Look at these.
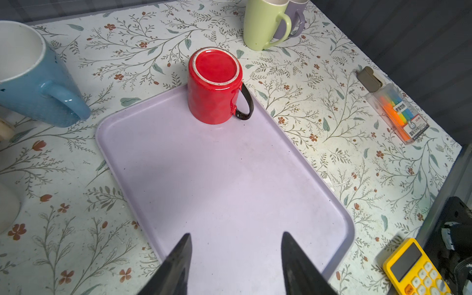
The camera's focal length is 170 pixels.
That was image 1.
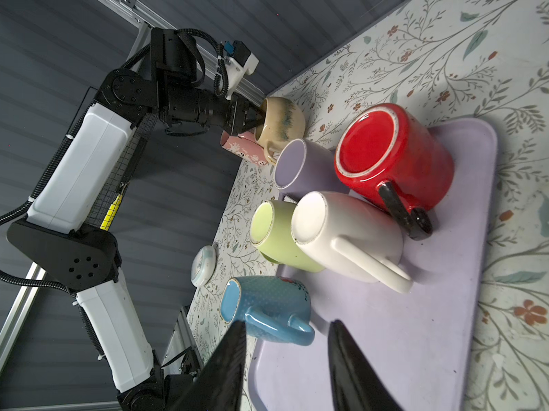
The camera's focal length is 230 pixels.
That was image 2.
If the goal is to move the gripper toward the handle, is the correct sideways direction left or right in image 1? Left.
